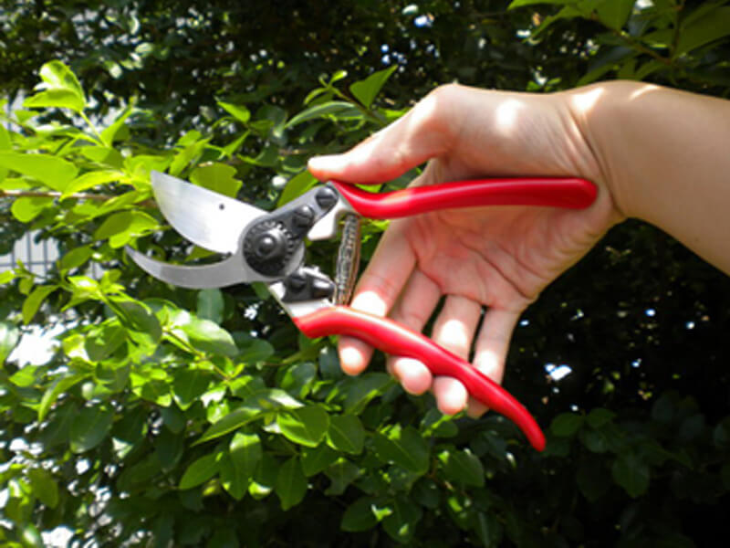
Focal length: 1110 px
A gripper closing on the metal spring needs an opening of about 10 mm.
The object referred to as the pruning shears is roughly 205 mm long.
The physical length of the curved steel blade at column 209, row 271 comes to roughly 75 mm.
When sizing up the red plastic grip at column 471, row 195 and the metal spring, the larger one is the red plastic grip.
